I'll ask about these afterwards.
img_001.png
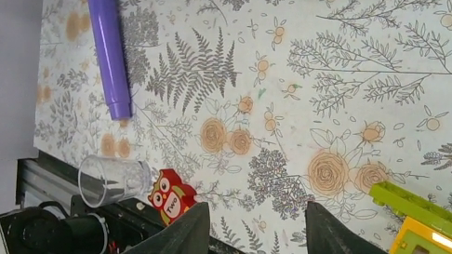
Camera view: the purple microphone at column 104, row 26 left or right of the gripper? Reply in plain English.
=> Left, I think.
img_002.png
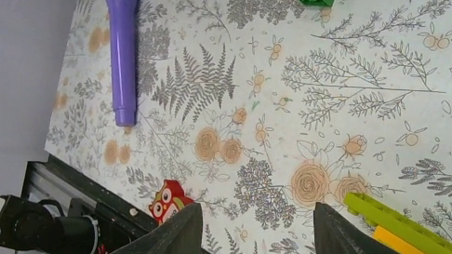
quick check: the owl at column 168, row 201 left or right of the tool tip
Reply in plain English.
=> Left, as far as I can tell.
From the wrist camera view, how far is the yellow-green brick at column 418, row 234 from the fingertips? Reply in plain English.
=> That's about 145 mm.
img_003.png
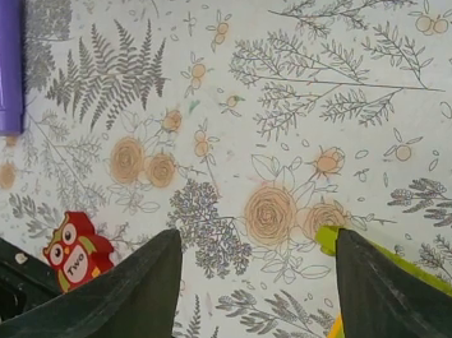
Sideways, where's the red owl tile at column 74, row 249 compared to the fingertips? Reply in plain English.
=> It comes to 153 mm left.
